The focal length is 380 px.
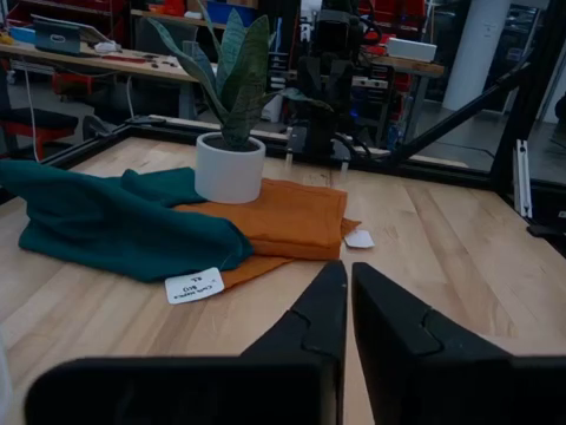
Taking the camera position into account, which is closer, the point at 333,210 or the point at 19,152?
the point at 333,210

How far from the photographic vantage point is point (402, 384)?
63 millimetres

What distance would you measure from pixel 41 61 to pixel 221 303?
2662 millimetres

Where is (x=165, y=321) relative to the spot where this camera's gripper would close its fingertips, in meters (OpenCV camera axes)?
(-0.116, 0.071, 0.218)

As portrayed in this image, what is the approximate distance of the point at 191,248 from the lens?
0.399 metres

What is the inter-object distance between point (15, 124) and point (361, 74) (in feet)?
9.985

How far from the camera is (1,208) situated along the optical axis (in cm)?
46.7

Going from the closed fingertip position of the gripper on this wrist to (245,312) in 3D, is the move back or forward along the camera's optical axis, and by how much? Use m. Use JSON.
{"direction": "forward", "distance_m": 0.238}

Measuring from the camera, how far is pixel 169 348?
30.1 centimetres

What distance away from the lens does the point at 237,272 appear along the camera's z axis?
39.4cm

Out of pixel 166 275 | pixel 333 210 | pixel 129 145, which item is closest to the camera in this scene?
pixel 166 275

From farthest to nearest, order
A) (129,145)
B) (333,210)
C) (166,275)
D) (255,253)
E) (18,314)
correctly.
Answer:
(129,145) > (333,210) > (255,253) > (166,275) > (18,314)

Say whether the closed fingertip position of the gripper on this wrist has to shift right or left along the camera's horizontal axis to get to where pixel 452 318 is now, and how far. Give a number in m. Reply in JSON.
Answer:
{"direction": "right", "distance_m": 0.150}

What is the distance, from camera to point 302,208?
1.745 feet

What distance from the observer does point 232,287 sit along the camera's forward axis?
0.376 metres

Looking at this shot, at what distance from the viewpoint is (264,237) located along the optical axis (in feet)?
1.391

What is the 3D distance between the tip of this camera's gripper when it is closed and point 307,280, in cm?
29.5

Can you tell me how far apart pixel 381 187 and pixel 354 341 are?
0.413 meters

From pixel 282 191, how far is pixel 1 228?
0.343m

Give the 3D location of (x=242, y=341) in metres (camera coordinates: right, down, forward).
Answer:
(-0.033, 0.106, 0.315)

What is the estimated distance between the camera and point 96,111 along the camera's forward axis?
2971 millimetres

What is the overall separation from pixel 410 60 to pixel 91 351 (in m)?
2.474

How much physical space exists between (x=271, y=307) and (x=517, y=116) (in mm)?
615

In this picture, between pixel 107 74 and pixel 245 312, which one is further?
pixel 107 74

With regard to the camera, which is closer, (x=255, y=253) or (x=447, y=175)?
(x=255, y=253)

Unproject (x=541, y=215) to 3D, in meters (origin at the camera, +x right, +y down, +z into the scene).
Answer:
(0.516, 0.006, 0.716)

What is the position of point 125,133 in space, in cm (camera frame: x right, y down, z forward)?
(-30.5, -15.3, 77.1)
